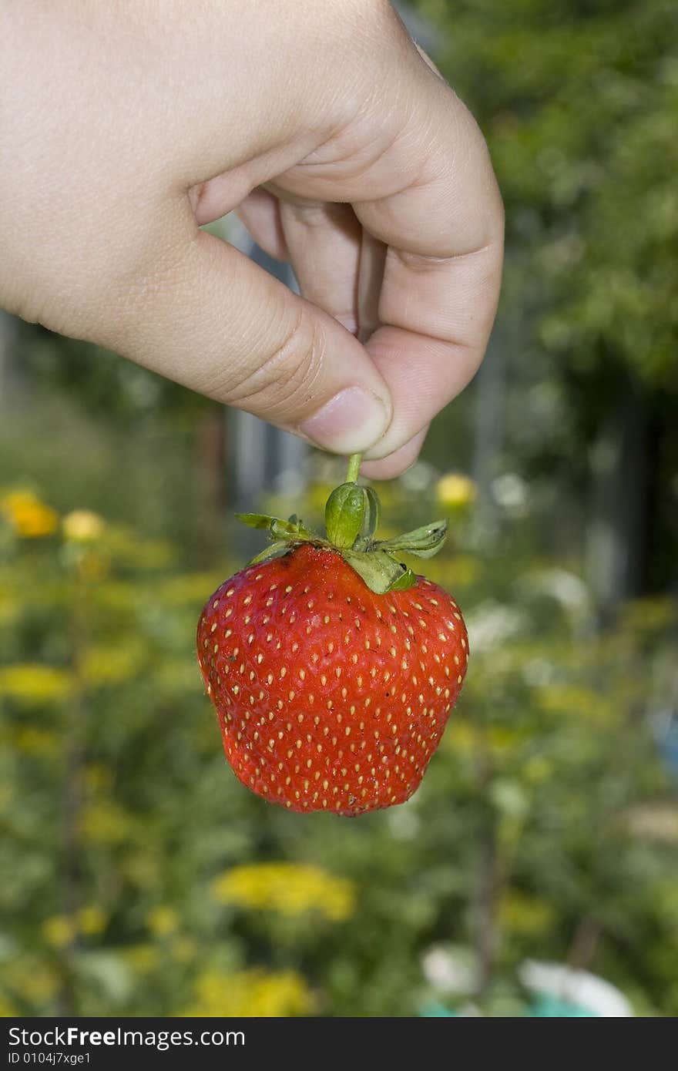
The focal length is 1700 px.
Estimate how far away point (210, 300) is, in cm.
27.1
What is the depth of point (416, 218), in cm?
29.1
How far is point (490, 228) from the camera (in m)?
0.30
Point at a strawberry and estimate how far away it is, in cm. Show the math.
Location: (332, 663)
Edge pixels: (323, 807), (348, 480)
Size in the image = √((348 − 323)² + (807 − 480)²) = 328 px
Real size ≈ 5.4 cm
Depth = focal length × real size ÷ size in the image = 1700 × 5.4 ÷ 328 = 28.0 cm
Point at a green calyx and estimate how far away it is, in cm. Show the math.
Location: (354, 535)
Edge pixels: (236, 514), (436, 552)
Size in the image = √((436 − 236)² + (552 − 514)²) = 204 px
Real size ≈ 3.4 cm
Depth = focal length × real size ÷ size in the image = 1700 × 3.4 ÷ 204 = 28.3 cm
